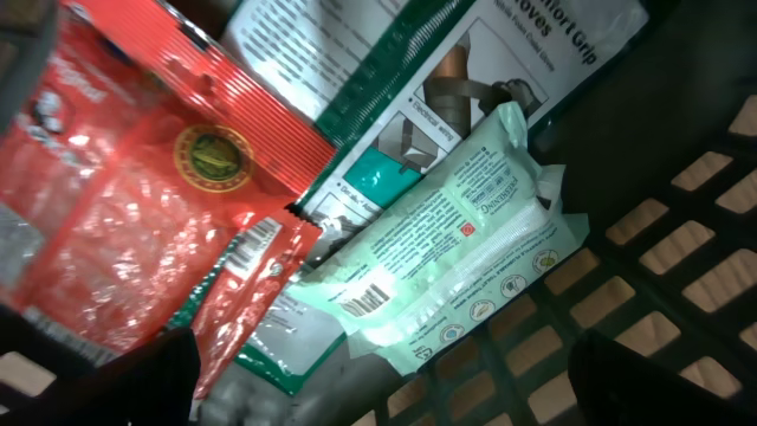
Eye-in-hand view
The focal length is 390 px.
* **the slim red pack seen at (266, 258) L/R of the jaws:** Left.
* **the barcode seen at (361, 305) lateral offset from the gripper axis:** 0.4 inches left.
* **forward distance from the jaw tips along the approach axis to the slim red pack seen at (266, 258):** 3.2 inches.
* **viewer distance to the barcode seen at (361, 305):** 7.1 inches.
* **viewer distance to the packet seen at (468, 238):** 6.7 inches.
